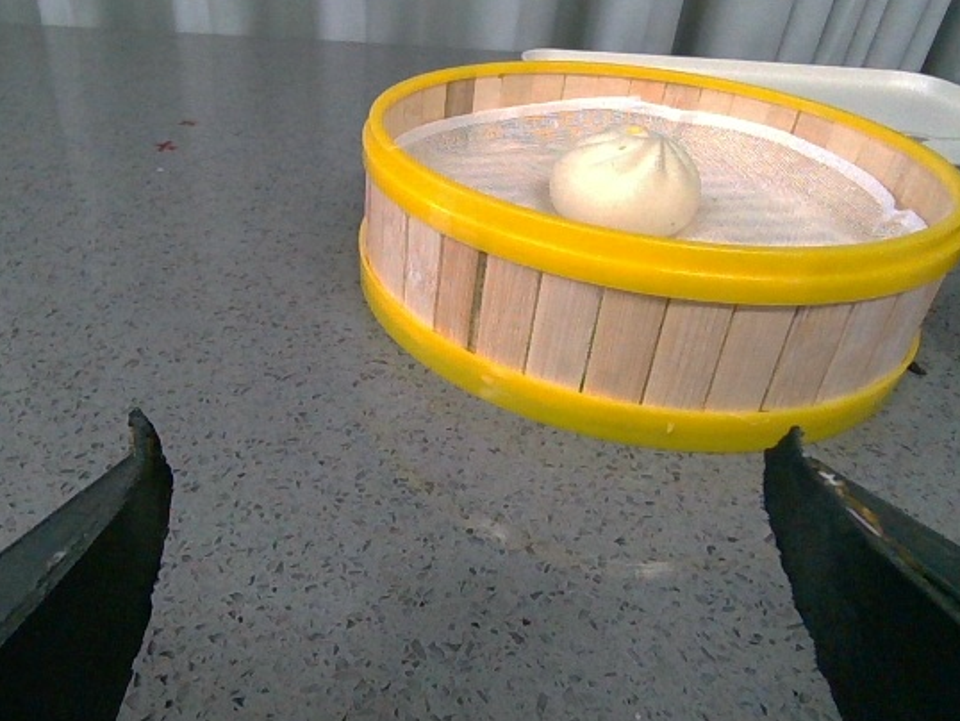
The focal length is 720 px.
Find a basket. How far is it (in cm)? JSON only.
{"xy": [637, 339], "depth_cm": 20.1}
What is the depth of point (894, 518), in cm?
8.1
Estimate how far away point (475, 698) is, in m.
0.147
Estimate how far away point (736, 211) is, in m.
0.307
